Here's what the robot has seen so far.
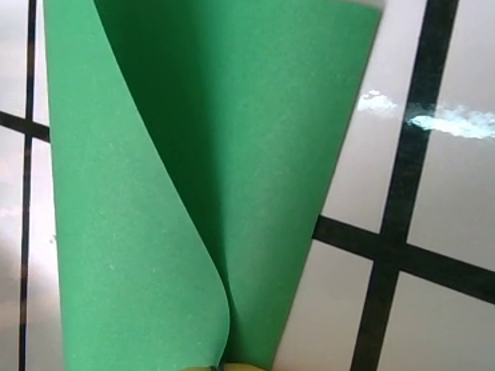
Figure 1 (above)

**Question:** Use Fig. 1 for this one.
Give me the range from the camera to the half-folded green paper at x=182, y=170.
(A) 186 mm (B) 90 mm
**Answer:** (B) 90 mm

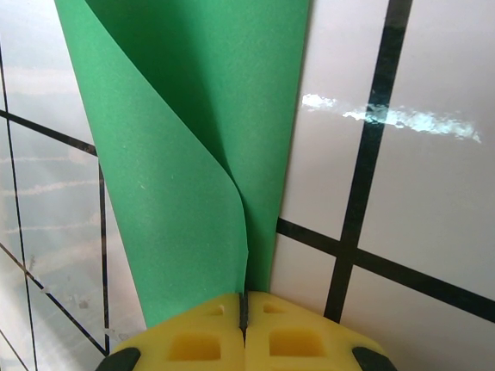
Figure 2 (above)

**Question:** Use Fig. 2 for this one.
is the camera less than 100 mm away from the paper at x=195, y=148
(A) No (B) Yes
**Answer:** (B) Yes

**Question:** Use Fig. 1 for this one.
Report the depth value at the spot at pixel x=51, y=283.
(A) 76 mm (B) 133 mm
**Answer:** (B) 133 mm

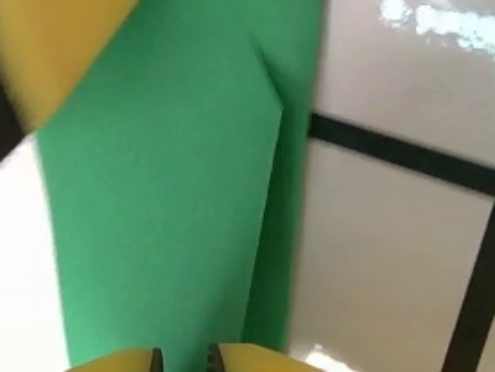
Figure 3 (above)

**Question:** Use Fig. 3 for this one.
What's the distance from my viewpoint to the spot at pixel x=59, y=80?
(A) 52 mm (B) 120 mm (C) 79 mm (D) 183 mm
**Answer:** (C) 79 mm

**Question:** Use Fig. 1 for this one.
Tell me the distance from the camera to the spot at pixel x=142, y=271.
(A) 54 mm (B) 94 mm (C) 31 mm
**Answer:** (B) 94 mm

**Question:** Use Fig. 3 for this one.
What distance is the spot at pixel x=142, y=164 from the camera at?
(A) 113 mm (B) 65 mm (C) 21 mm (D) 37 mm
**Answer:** (A) 113 mm

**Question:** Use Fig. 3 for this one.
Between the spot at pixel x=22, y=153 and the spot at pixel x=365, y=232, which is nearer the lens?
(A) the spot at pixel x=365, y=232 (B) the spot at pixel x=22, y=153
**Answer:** (A) the spot at pixel x=365, y=232

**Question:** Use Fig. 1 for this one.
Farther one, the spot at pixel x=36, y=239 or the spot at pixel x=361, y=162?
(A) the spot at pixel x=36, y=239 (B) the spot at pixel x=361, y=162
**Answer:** (A) the spot at pixel x=36, y=239

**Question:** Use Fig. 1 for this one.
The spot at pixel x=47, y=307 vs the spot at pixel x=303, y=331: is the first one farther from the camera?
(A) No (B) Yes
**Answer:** (B) Yes

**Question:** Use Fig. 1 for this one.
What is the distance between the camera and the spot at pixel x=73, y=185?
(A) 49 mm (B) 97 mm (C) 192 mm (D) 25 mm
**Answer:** (B) 97 mm

